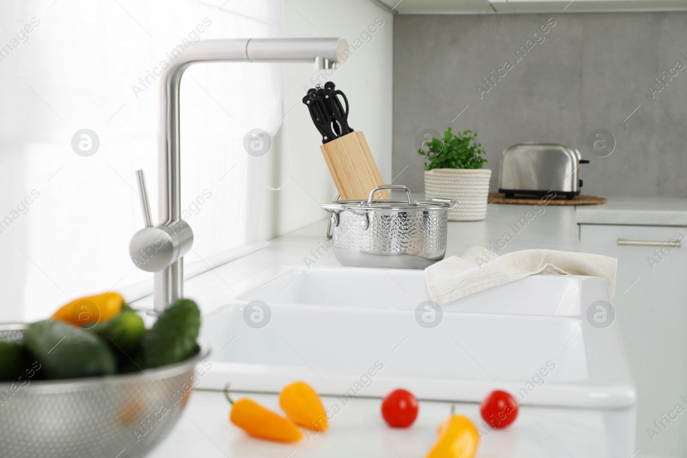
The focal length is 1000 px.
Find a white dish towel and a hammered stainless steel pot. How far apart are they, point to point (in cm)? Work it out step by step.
White dish towel: at (510, 270), depth: about 182.2 cm
Hammered stainless steel pot: at (390, 230), depth: about 187.9 cm
Difference in the image plane: about 22.9 cm
Depth difference = 187.9 - 182.2 = 5.7 cm
Total distance = sqrt(difference in the image plane^2 + depth difference^2) = sqrt(22.9^2 + 5.7^2) = 23.6 cm
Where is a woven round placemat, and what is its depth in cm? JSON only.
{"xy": [551, 202], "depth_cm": 320.2}
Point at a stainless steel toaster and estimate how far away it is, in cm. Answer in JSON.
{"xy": [540, 169], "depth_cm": 324.4}
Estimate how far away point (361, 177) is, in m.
2.295
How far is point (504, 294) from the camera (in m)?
1.799
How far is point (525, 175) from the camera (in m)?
3.281
